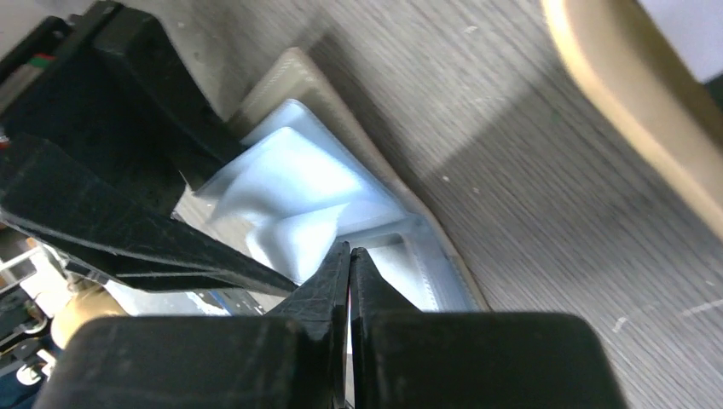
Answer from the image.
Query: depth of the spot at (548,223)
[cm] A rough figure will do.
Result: 12
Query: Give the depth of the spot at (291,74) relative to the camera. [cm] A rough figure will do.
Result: 14
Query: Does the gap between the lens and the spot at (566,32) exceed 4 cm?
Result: Yes.
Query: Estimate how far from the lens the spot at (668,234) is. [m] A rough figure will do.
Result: 0.10
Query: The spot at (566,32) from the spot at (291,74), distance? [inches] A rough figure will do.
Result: 4
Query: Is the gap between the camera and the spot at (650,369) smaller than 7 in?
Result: Yes.
